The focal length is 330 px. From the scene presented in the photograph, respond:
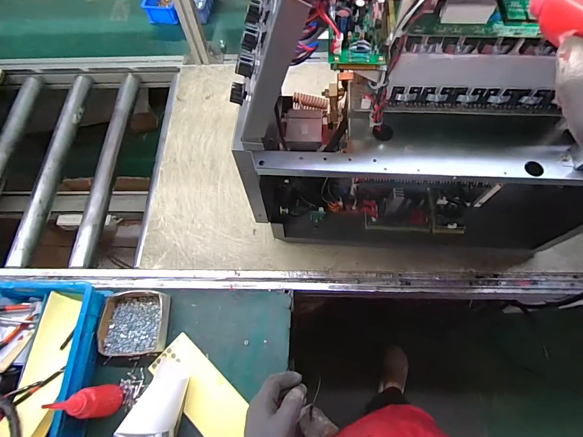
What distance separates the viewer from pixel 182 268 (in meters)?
0.686

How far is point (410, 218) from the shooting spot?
68.1cm

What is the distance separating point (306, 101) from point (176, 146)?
346 mm

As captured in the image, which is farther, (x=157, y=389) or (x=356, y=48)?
(x=157, y=389)

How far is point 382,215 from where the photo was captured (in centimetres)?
68.1

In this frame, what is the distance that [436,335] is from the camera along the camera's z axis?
4.133ft

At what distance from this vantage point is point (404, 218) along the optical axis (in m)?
0.683

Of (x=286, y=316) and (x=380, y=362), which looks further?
(x=380, y=362)

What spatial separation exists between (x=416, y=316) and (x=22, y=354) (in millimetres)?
1206

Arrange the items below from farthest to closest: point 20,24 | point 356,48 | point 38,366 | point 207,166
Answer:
point 20,24
point 207,166
point 38,366
point 356,48

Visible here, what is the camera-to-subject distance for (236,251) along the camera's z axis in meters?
0.710

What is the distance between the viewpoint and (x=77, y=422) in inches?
20.63

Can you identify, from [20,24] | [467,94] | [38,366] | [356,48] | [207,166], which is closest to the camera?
[356,48]

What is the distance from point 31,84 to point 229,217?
2.481ft

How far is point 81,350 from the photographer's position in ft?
1.786

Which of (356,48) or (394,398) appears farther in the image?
(394,398)

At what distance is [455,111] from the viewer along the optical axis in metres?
0.459

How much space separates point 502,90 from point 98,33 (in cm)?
118.6

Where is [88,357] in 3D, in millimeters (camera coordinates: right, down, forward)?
(-348, 239, 561)

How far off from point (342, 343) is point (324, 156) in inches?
38.31

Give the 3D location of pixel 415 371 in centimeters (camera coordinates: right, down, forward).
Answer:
(49.8, 61.4, 130.8)

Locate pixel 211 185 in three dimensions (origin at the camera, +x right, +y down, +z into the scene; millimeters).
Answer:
(-188, -79, 770)

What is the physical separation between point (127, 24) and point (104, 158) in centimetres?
54.6
